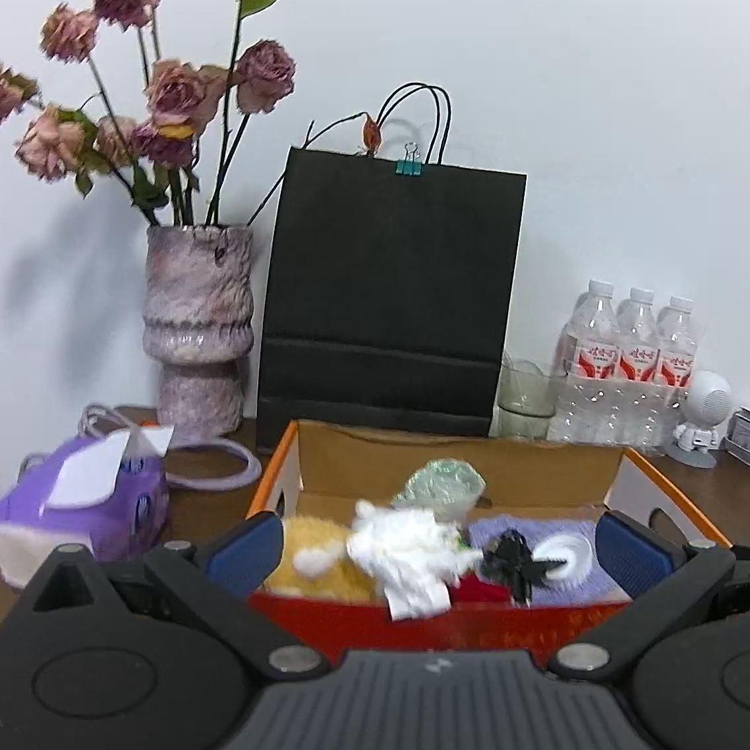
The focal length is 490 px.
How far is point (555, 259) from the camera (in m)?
0.60
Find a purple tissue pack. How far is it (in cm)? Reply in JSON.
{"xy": [101, 493], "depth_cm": 23.1}
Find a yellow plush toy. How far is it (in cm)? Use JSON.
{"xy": [317, 568], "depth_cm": 25.2}
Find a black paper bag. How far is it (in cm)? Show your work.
Location: (390, 277)
Edges: (266, 295), (506, 324)
Size in pixels = √((506 - 266)² + (324 - 295)²) = 242 px
True size ≈ 24.4 cm
Distance from the camera = focal length · true size / size in pixels = 490 · 24.4 / 242 = 49.4 cm
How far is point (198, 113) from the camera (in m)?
0.34
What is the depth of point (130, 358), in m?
0.58
